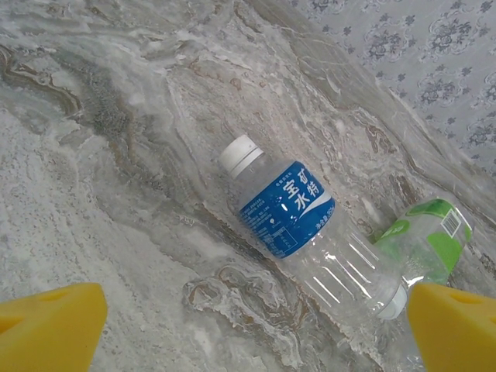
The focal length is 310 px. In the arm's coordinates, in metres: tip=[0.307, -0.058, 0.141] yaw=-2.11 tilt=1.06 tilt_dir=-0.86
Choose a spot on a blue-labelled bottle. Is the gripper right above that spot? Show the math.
Blue-labelled bottle: at (287, 209)
Going straight down, the gripper lands at: (158, 332)
Error right in the picture ≈ 0.061 m
Error up in the picture ≈ 0.075 m
Picture right, in the arm's axes = (cos(yaw), sin(yaw)) = (cos(-2.11), sin(-2.11)) = (-0.513, -0.858)
Picture up, in the arm's axes = (-sin(yaw), cos(yaw)) = (0.858, -0.513)
Move = error right × picture right + error up × picture up = 0.061 × (-0.513, -0.858) + 0.075 × (0.858, -0.513) = (0.033, -0.091) m
New position = tip + move = (0.307, -0.058) + (0.033, -0.091) = (0.340, -0.149) m
Length of the move = √(0.033² + (-0.091)²) = 0.097 m
Lined up (within 0.02 m)? 0.097 ≥ 0.02, so no
